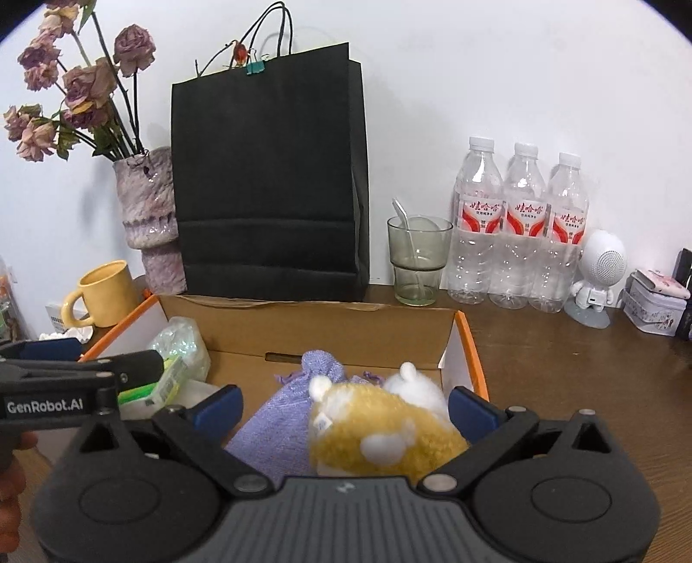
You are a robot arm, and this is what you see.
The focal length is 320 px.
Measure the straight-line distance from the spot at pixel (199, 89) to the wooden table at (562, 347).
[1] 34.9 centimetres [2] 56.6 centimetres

2

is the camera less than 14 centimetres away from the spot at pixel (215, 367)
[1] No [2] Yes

1

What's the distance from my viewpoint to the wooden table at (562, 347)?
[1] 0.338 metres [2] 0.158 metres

1

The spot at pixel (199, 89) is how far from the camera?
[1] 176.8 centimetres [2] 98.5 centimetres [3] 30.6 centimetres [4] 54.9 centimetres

3

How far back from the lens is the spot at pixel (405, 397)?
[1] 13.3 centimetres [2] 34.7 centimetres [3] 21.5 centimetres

3

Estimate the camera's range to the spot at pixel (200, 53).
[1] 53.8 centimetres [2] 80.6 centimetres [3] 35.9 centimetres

3

